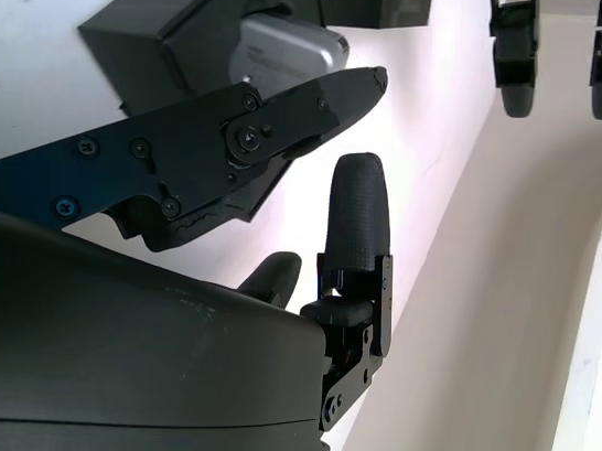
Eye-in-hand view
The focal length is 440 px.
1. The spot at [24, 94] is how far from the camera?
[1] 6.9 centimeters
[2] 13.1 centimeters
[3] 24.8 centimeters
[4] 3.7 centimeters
2
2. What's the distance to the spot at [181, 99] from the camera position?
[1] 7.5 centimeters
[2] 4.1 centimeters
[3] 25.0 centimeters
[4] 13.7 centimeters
4
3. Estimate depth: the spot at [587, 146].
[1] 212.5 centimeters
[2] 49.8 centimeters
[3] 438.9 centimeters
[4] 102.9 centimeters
4
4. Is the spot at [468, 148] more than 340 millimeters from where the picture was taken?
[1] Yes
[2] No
1
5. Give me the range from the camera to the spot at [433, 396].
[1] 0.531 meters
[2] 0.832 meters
2
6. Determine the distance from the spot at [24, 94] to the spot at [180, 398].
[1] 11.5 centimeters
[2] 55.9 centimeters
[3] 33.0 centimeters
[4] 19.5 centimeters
1
